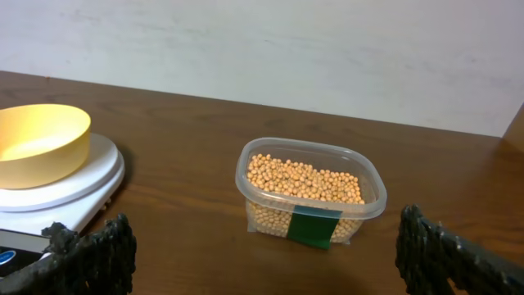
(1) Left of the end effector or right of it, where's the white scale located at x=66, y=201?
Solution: left
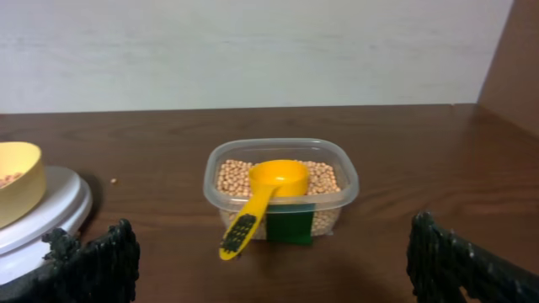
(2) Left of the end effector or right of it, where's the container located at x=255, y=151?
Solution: left
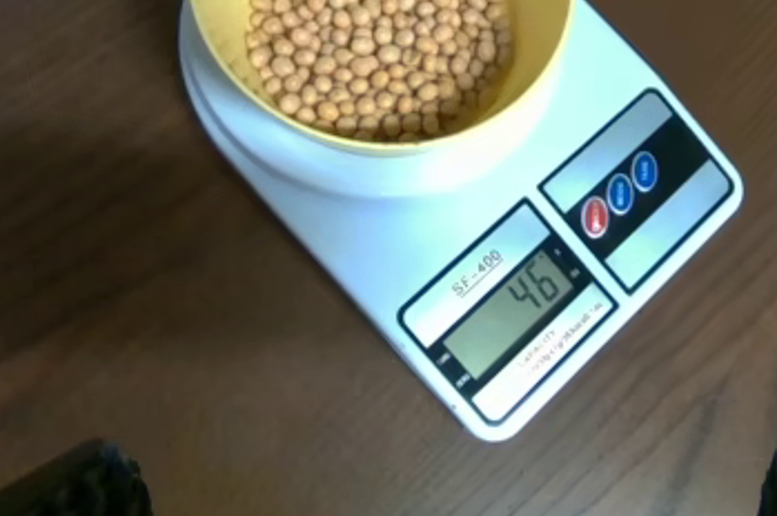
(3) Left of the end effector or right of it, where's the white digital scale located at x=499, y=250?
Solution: right
